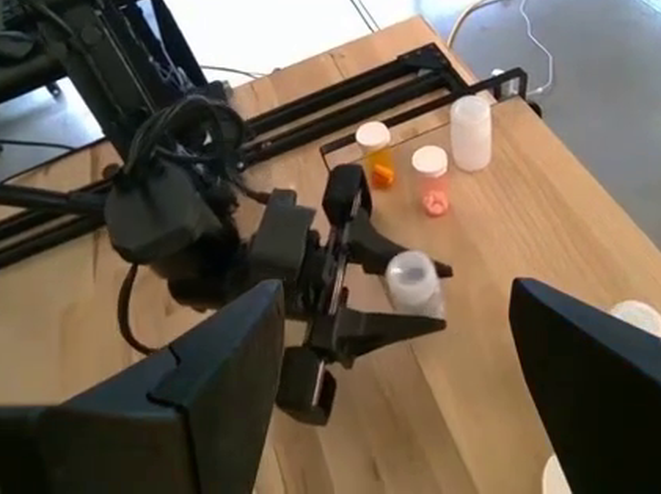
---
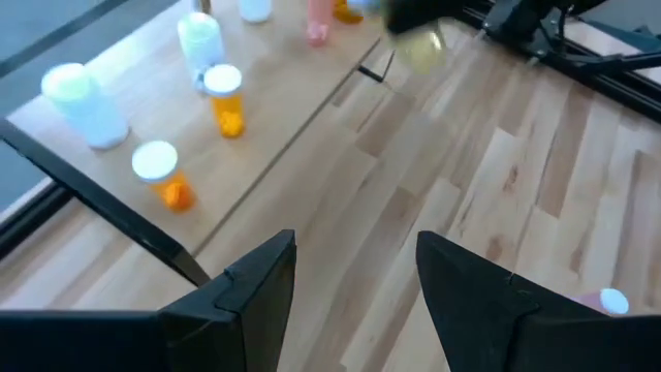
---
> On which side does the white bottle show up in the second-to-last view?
right
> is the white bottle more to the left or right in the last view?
left
